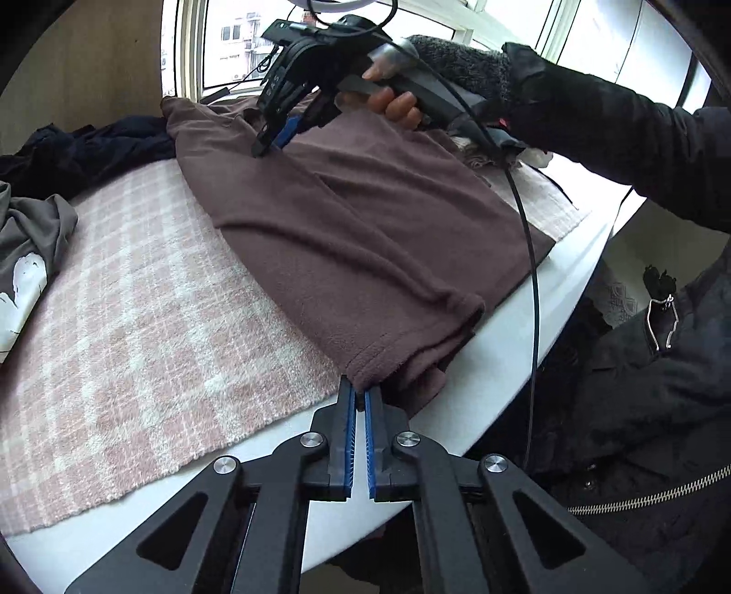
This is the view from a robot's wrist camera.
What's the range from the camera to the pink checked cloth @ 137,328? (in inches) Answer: 5.3
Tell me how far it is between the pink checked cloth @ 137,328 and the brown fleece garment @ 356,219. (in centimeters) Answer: 16.1
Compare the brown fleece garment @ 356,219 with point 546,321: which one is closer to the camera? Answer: brown fleece garment @ 356,219
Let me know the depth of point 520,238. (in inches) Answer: 9.6
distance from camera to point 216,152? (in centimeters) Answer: 23.3
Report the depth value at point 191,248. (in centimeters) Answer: 17.5
